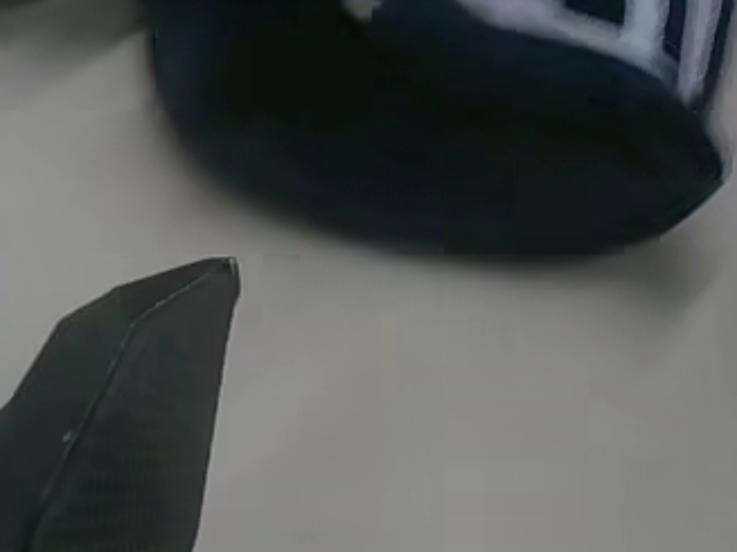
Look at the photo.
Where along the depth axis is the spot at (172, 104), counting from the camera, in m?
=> I'd estimate 0.26 m.
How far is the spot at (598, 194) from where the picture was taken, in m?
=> I'd estimate 0.25 m.
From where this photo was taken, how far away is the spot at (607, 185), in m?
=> It's 0.25 m away.
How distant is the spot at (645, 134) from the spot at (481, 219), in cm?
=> They're about 5 cm apart.
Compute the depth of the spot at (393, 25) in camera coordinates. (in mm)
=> It's roughly 241 mm from the lens.
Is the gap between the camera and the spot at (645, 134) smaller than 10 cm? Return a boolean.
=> False
